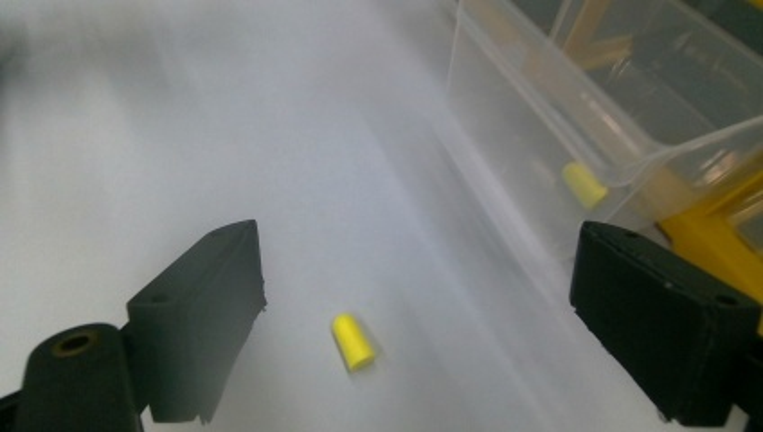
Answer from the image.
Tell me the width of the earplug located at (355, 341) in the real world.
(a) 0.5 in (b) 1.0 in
a

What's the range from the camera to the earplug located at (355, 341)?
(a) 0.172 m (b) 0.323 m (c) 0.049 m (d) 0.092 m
a

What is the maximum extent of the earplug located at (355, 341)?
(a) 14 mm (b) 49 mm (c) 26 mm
c

